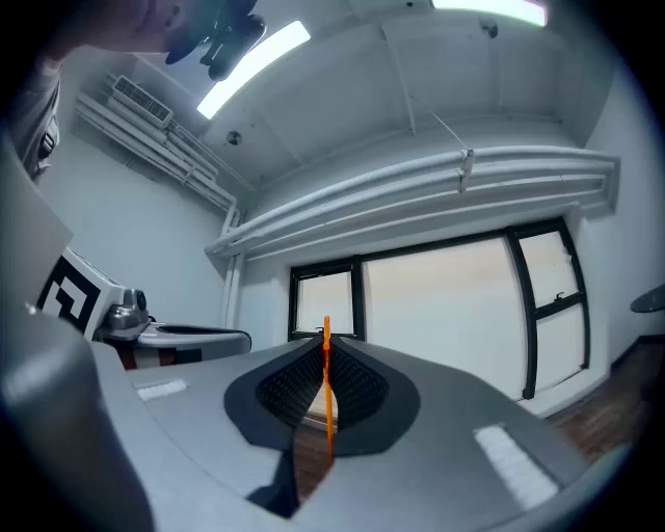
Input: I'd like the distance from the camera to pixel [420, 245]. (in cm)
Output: That's 144.6 centimeters.
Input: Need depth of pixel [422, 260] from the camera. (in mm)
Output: 1433 millimeters from the camera.
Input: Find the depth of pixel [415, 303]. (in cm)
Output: Close to 135.3 centimeters.
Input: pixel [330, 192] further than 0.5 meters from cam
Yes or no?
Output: yes
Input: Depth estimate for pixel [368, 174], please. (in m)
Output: 0.968 meters or so.
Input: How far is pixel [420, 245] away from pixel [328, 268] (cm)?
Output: It comes to 101.8 centimeters.
